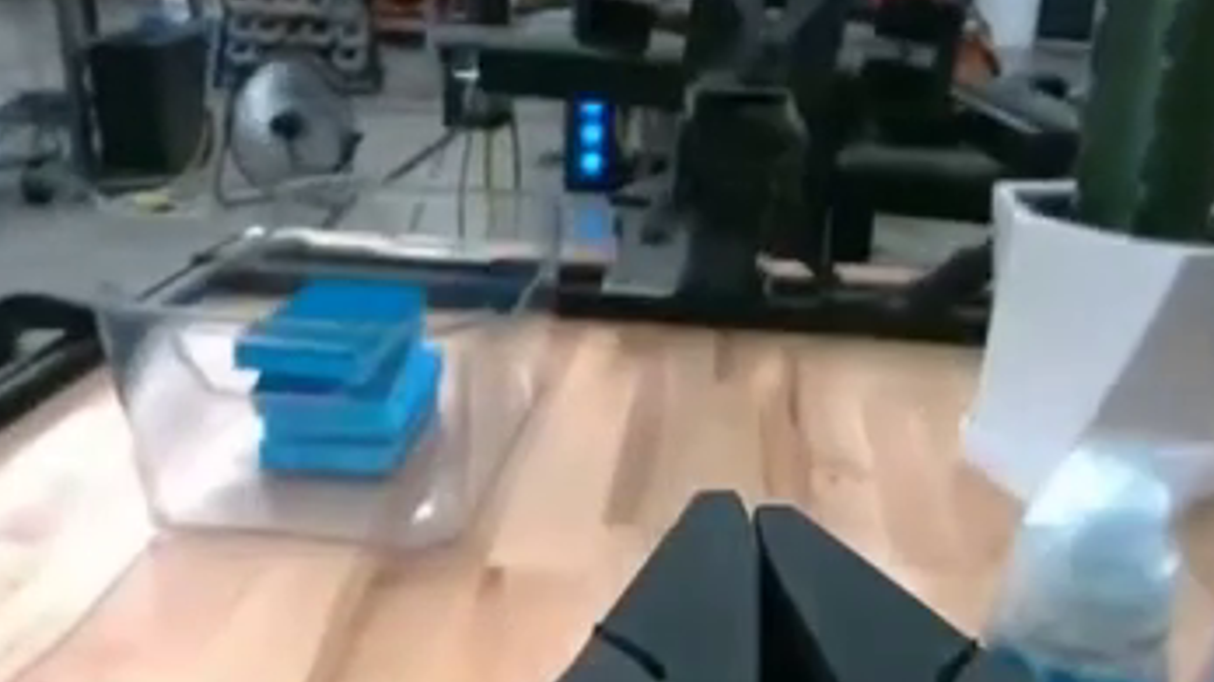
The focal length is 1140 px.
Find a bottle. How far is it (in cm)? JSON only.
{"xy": [1082, 617], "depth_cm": 22.1}
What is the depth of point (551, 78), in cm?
61.8
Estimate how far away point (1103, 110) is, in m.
0.518
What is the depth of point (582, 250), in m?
0.759
